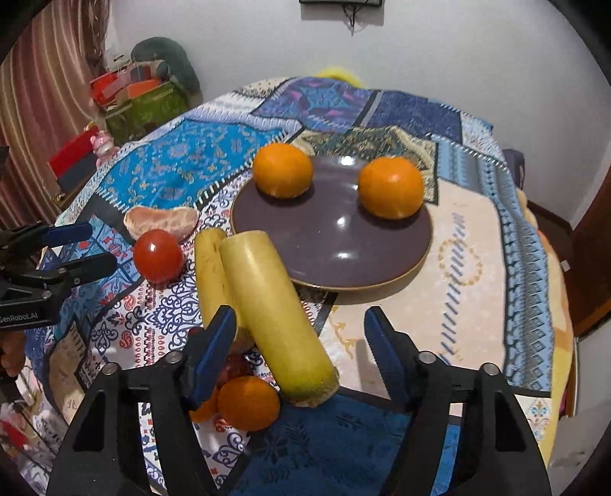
Query: Locate the dark brown plate and estimate the distance from the camera (cm).
Result: <332, 248>, 20.4 cm
Query: Judging by depth only, is the point at <265, 81> nearer to the viewer than the peeled pomelo segment? True or false?
Result: false
Query: Locate a red tomato and estimate the distance from the camera (cm).
Result: <159, 256>, 17.4 cm
Query: Measure the point at <314, 392> to the point at <226, 416>, straight line. In cm, please. Leave out the unit.
Result: 5.3
